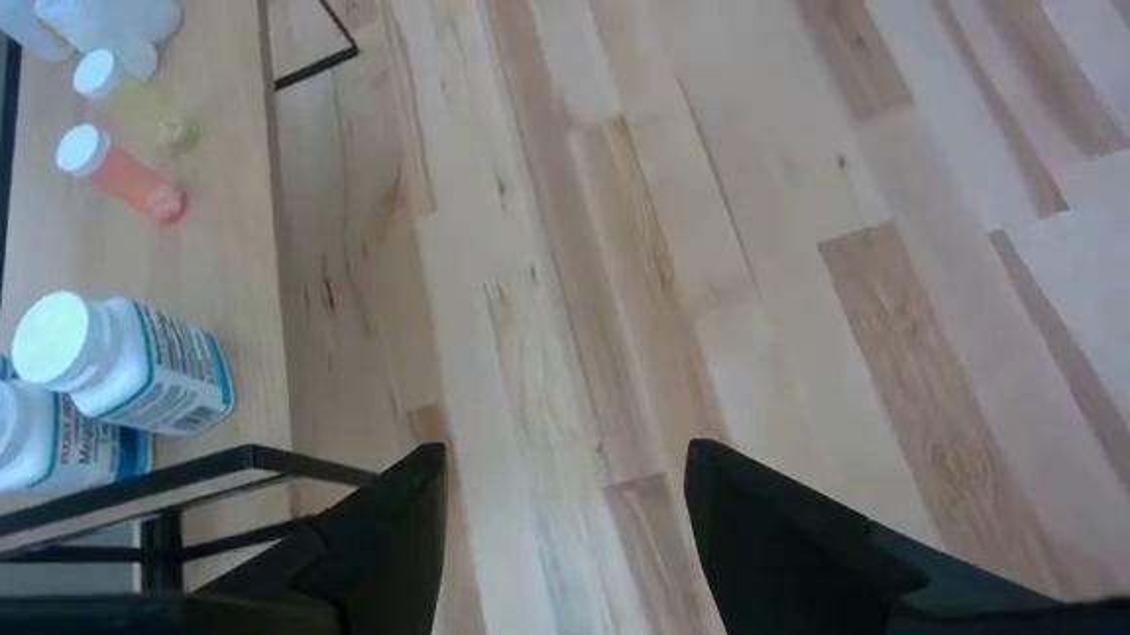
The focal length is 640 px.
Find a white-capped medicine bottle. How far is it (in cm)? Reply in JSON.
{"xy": [111, 352], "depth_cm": 25.8}
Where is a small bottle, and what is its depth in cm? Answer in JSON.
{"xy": [93, 158], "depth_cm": 31.5}
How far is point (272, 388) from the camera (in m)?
0.31
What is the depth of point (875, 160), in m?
0.41
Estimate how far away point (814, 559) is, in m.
0.07
